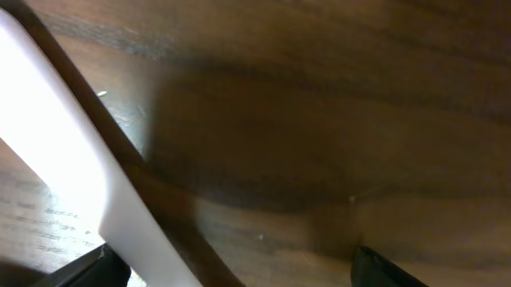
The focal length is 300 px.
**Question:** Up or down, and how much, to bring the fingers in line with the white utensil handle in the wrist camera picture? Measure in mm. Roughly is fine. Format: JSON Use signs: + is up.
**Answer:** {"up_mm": 59}

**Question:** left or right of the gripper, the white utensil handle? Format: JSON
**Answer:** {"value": "left"}

